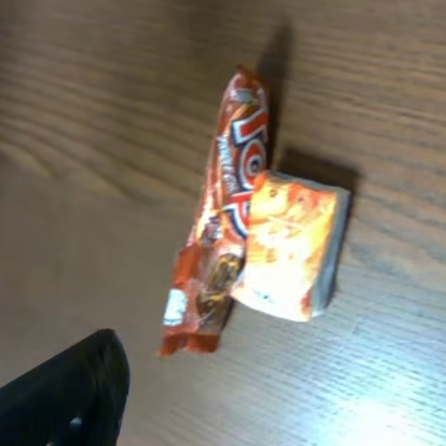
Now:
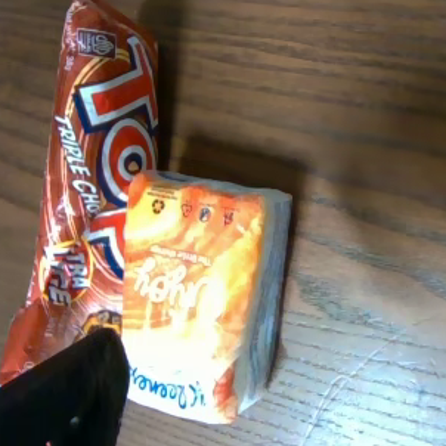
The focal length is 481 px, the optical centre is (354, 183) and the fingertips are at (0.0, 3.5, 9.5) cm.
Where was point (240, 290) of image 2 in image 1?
[319, 245]
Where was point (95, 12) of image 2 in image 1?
[245, 79]
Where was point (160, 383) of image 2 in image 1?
[268, 294]
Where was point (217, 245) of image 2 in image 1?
[307, 219]
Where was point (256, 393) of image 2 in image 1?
[320, 309]
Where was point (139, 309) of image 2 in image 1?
[259, 252]
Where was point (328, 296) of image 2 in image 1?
[368, 254]
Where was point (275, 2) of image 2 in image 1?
[346, 69]
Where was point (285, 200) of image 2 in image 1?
[346, 194]
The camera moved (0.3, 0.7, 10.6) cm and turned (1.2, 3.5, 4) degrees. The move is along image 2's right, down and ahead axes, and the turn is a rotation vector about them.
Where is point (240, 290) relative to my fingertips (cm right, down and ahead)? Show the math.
In image 1: (319, 245)
Lens distortion: small
With the camera's turn undone = (319, 245) rotated by (-1.2, -3.5, -4) degrees = (294, 259)
Shift in x = 294 - 240 = 54 px
Pixels from centre = 294 - 354 = -60 px
Depth = (focal length * move right - pixels from centre * move ahead) / shift = (481 * 0.3 - (-60) * 10.6) / 54 = (144.3 - (-636)) / 54 = 780.3 / 54 = 14.4 cm
Right of the camera = (x - centre x) * depth / focal length = (240 - 354) * 14.4 / 481 = -3.4 cm
Down from the camera = (y - centre y) * depth / focal length = (290 - 183) * 14.4 / 481 = 3.2 cm
Offset = (right, down, depth) - fingertips = (-3.4, 3.2, 14.4) - (0.0, 3.5, 9.5) = (-3.4, -0.3, 4.9) cm
Would closing now pinch that exact spot? no
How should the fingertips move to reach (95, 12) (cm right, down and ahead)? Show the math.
In image 1: (245, 79)
Lens distortion: small
With the camera's turn undone = (245, 79) rotated by (-1.2, -3.5, -4) degrees = (207, 97)
Shift in x = 207 - 95 = 112 px
Pixels from centre = 207 - 354 = -147 px
Depth = (focal length * move right - pixels from centre * move ahead) / shift = (481 * 0.3 - (-147) * 10.6) / 112 = (144.3 - (-1558.2)) / 112 = 1702.5 / 112 = 15.2 cm
Right of the camera ~ -8.3 cm
Down from the camera ~ -5.5 cm
Offset = (right, down, depth) - fingertips = (-8.3, -5.5, 15.2) - (0.0, 3.5, 9.5) = (-8.3, -9.0, 5.7) cm
Would closing now pinch that exact spot? no
